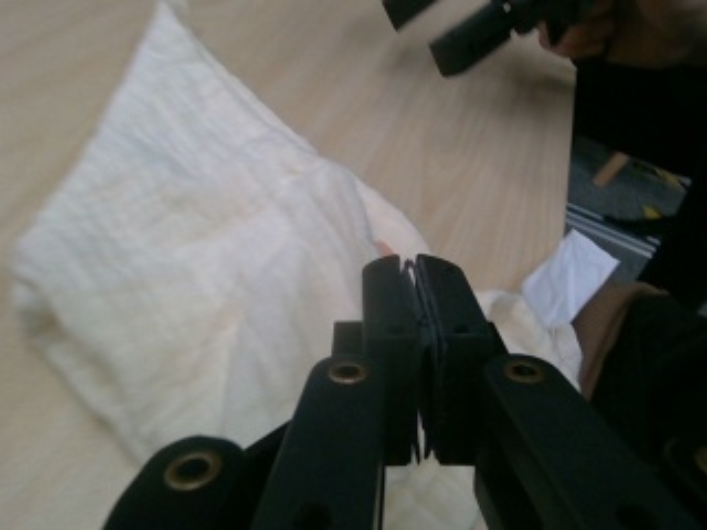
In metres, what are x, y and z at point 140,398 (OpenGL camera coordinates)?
(-0.067, -0.042, -0.152)

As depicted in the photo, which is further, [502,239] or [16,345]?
[502,239]

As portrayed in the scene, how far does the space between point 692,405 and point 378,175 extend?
0.662ft

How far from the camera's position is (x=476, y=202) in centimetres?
24.8

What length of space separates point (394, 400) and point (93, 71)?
0.242 m

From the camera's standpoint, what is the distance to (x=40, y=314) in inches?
6.36

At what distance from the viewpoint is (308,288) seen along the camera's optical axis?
7.36 inches

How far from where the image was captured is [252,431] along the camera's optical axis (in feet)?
0.495

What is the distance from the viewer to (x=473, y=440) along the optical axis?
7.8cm

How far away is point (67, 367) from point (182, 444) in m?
0.116

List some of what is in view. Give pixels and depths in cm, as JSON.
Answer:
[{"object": "cream cloth", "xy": [193, 274], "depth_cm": 18.3}]

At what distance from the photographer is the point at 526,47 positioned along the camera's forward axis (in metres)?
0.377

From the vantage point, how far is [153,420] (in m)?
0.149

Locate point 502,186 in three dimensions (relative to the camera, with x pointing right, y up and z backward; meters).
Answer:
(0.082, 0.043, -0.261)

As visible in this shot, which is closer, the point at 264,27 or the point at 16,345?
the point at 16,345

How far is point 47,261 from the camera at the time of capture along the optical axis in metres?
0.174

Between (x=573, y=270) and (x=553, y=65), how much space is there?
0.214 metres

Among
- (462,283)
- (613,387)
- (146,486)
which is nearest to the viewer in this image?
(146,486)
